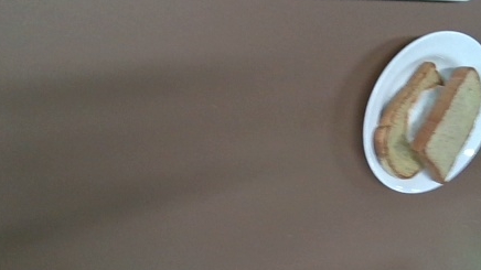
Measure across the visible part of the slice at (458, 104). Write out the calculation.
Real size ≈ 13.7 cm
Endpoints: (427, 164), (476, 71)
Size in the image = √((476 − 427)² + (164 − 71)²) = 105 px
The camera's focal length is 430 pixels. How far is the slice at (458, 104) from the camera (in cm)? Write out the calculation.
Depth = focal length × real size ÷ size in the image = 430 × 13.7 ÷ 105 = 56.1 cm
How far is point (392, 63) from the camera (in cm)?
51.0
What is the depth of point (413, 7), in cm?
53.5
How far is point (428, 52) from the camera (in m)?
0.544
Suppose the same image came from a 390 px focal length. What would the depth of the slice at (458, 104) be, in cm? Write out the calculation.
Depth = focal length × real size ÷ size in the image = 390 × 13.7 ÷ 105 = 50.9 cm
